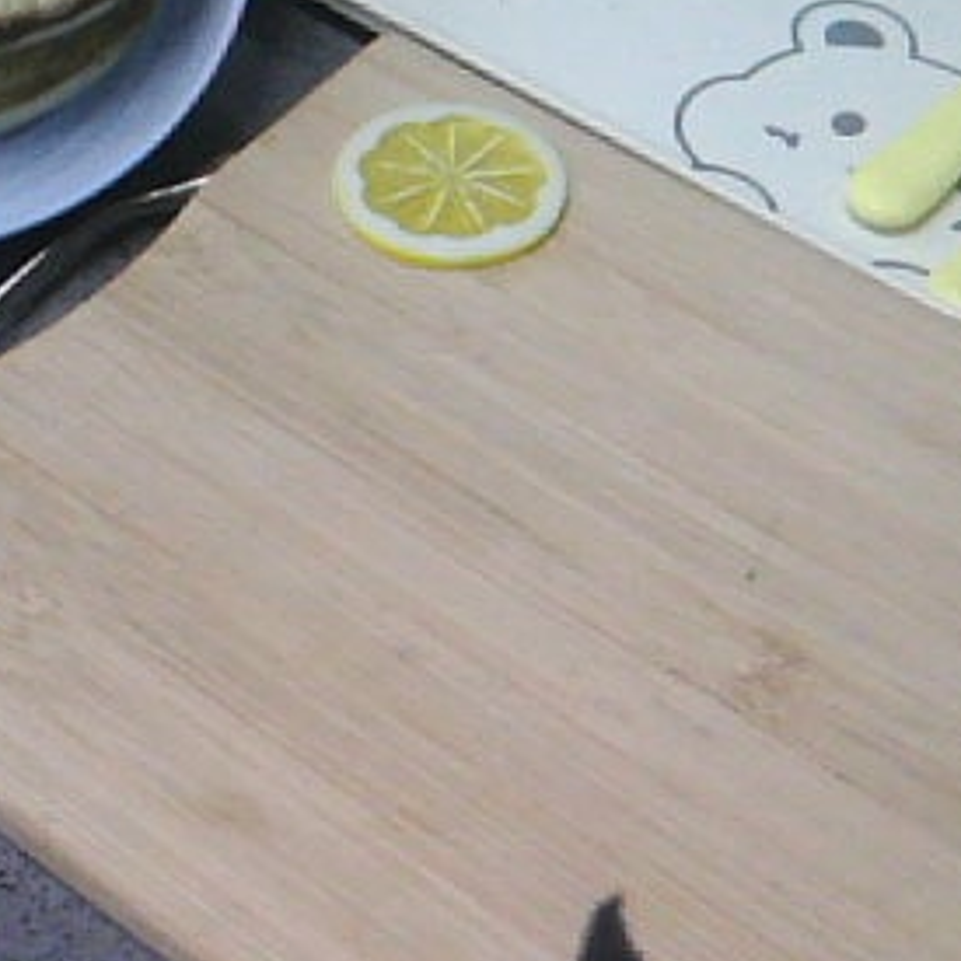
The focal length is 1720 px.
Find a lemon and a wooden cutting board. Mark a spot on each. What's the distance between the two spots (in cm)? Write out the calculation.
Lemon: pixel (438, 183), depth ~ 43.2 cm
Wooden cutting board: pixel (379, 613), depth ~ 36.3 cm
Gap across the image ~ 11.0 cm
Depth gap = 43.2 - 36.3 = 6.9 cm
Distance = sqrt(gap across the image**2 + depth gap**2) = sqrt(11.0**2 + 6.9**2) = 13.0 cm
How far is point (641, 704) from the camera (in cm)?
35.3
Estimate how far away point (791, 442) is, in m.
0.392
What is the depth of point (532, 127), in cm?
44.7
